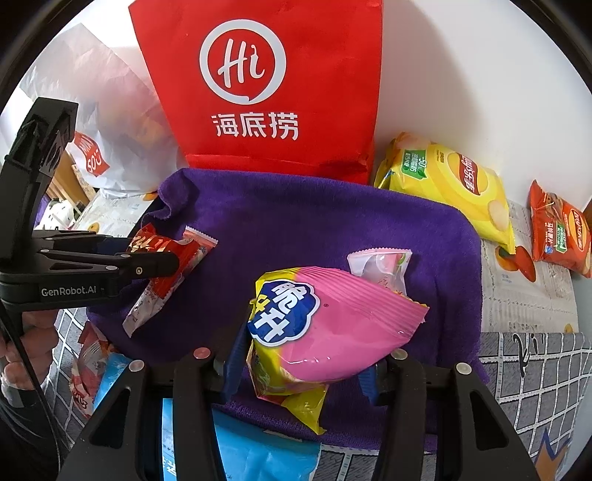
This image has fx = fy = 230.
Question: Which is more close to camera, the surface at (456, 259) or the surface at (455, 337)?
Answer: surface at (455, 337)

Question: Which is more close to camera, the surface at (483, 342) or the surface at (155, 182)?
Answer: surface at (483, 342)

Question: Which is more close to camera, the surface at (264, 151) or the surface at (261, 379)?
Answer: surface at (261, 379)

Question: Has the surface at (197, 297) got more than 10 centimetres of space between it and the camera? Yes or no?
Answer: yes

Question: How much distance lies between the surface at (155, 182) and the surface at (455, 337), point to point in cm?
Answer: 38.8

